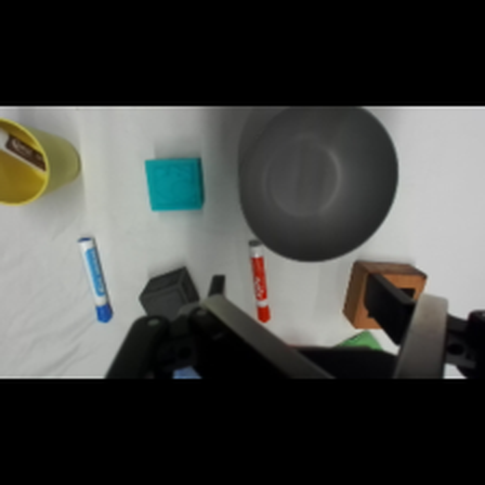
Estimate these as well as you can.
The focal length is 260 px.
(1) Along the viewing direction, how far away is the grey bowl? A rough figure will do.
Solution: 344 millimeters.
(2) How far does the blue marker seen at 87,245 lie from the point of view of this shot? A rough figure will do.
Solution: 337 millimeters.
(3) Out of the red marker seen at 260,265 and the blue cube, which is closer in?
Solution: The blue cube.
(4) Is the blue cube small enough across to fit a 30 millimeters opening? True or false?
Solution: False.
